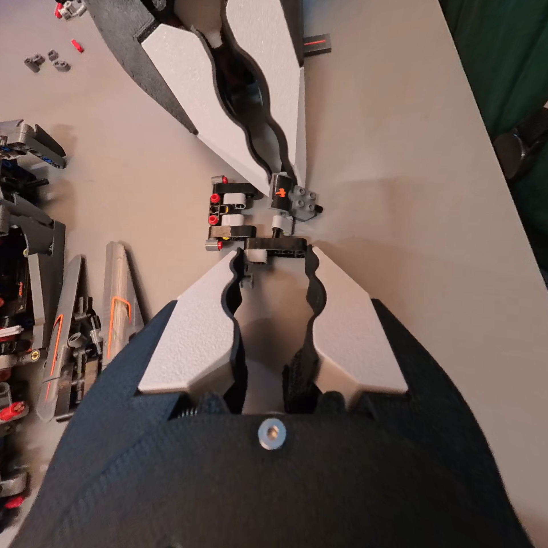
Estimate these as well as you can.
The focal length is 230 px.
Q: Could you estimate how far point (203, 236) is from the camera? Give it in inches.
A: about 6.5 in
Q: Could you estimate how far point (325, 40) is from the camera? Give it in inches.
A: about 7.4 in
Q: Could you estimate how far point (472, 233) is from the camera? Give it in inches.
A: about 5.6 in
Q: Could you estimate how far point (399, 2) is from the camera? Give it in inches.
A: about 7.5 in
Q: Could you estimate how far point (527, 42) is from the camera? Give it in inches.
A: about 5.2 in
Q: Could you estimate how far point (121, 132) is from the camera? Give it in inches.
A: about 7.8 in
